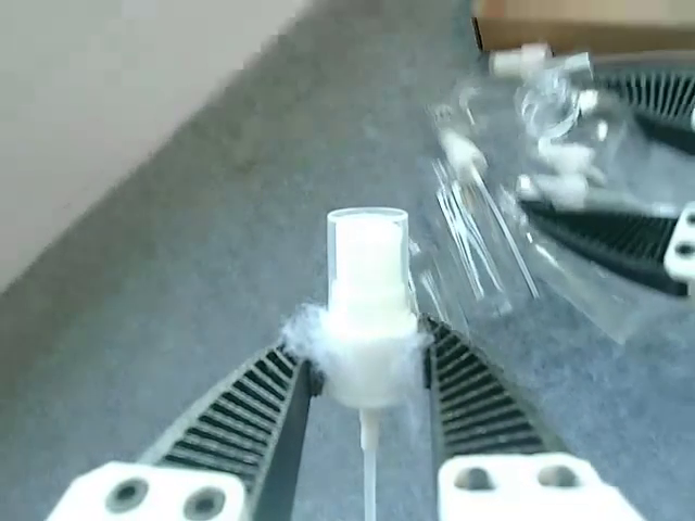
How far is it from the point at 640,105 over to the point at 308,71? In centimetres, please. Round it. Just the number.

35

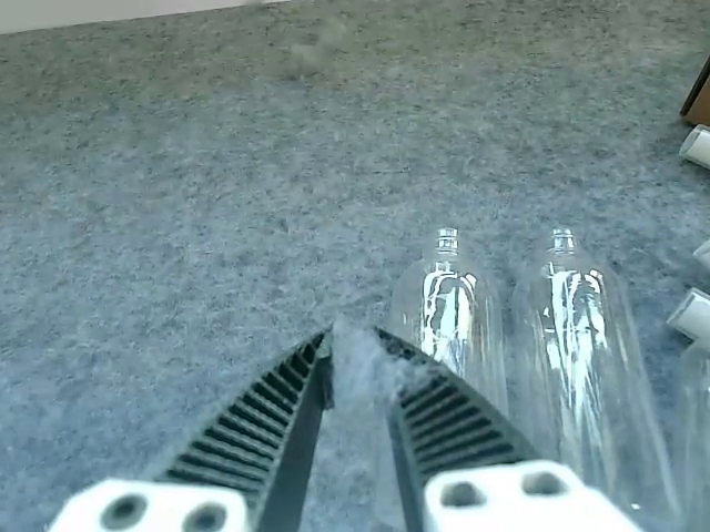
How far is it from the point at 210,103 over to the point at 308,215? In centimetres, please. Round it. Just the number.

12

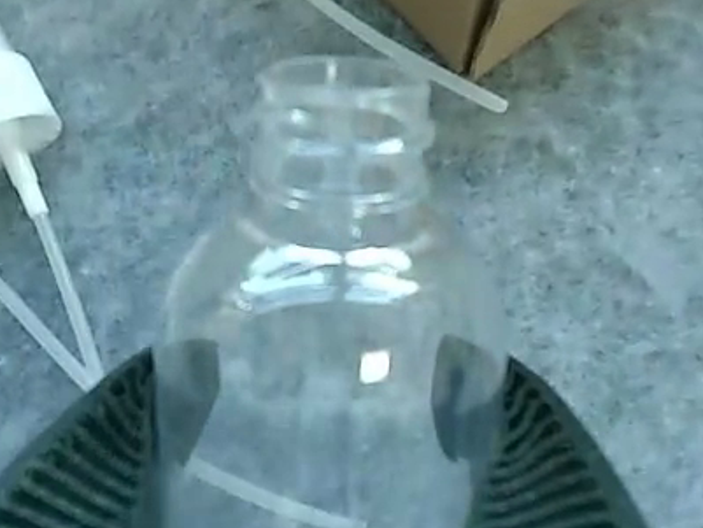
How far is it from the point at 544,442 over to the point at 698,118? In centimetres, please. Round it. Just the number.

10

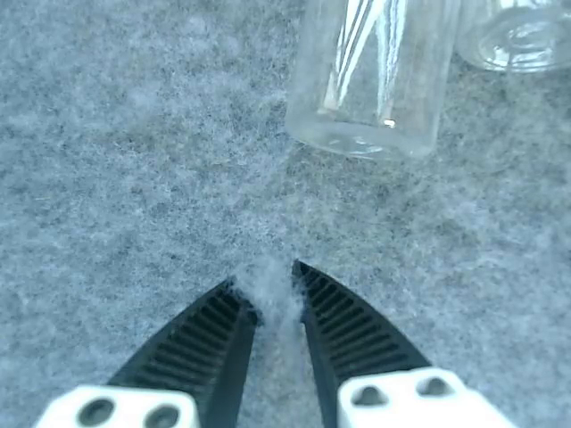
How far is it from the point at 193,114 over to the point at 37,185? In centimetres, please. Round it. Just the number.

6

